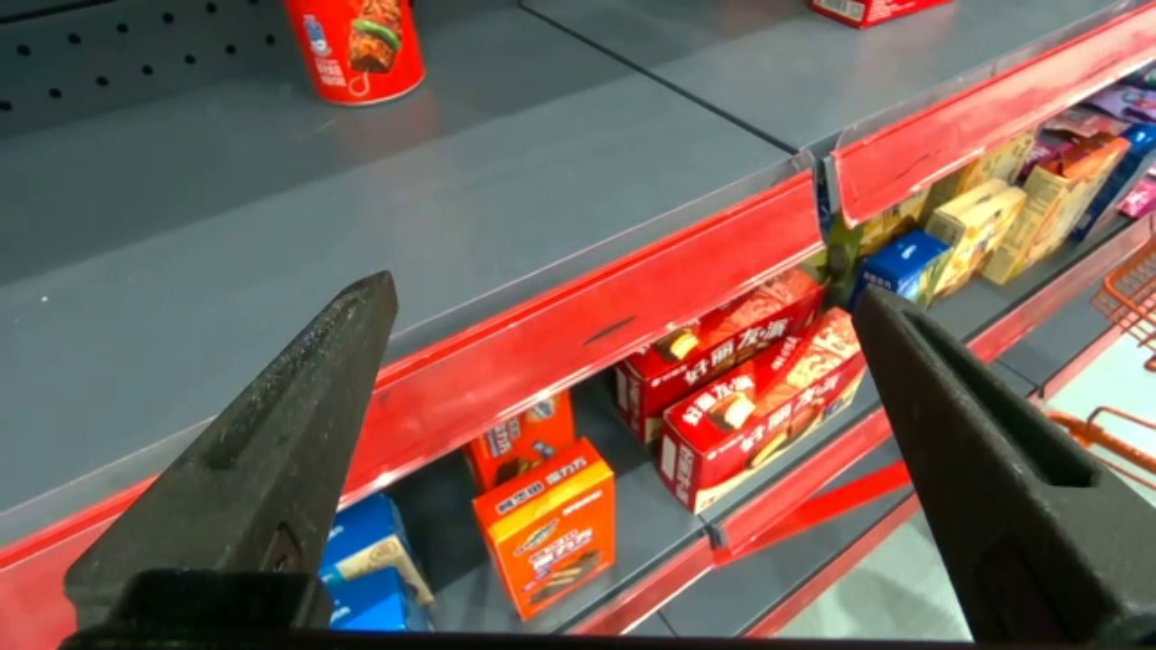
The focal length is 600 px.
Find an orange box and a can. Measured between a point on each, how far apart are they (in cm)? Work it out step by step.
Orange box: at (548, 511), depth ≈ 42.3 cm
Can: at (354, 33), depth ≈ 31.0 cm
Gap in the image plane ≈ 29.7 cm
Depth gap = 42.3 - 31.0 = 11.3 cm
Total distance = √(gap in the image plane² + depth gap²) = √(29.7² + 11.3²) = 31.8 cm
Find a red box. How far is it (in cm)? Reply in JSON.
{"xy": [768, 403], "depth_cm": 54.4}
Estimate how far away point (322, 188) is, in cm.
29.1
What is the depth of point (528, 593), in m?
0.49
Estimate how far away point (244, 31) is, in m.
0.38
